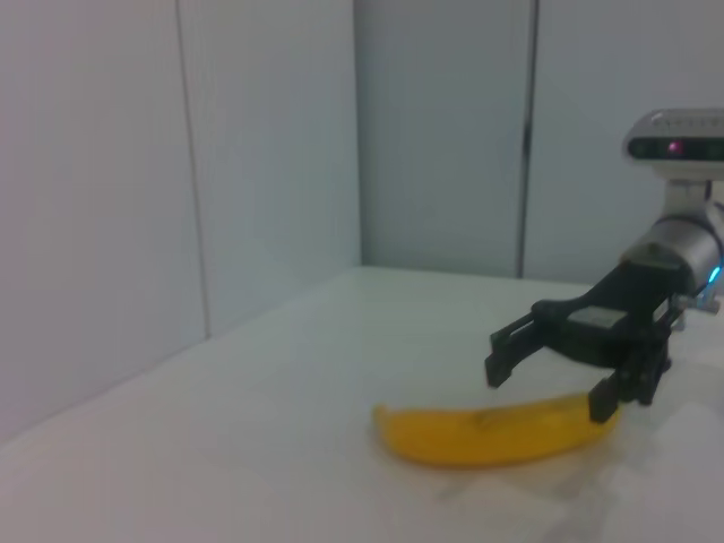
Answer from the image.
Need depth of the banana at 475,436 from the camera. Tell me briefly.

Roughly 47.8 centimeters from the viewpoint.

For this image, determine the depth of the spot at pixel 640,222. Answer in a sentence.

The spot at pixel 640,222 sits about 87.6 centimeters away.

